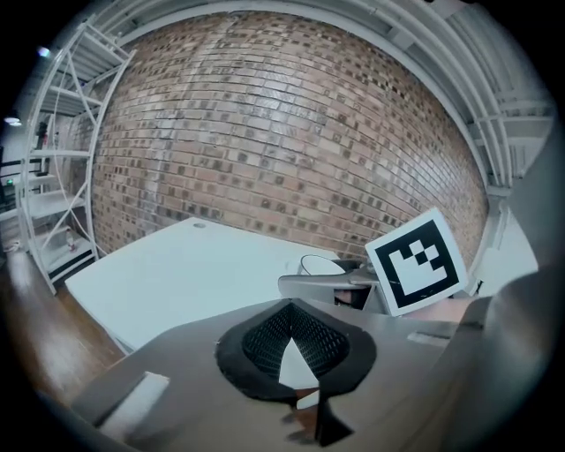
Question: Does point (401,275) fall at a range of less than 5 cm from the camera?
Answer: No

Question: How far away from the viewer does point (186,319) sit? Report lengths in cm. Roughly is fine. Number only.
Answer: 17

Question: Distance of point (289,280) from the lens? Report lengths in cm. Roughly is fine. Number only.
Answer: 15

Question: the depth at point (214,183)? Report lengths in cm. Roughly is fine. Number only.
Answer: 59

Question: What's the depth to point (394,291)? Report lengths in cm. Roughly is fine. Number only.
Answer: 8

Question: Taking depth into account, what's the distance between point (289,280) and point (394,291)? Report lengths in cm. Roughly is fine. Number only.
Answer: 11

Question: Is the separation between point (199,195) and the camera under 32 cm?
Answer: No

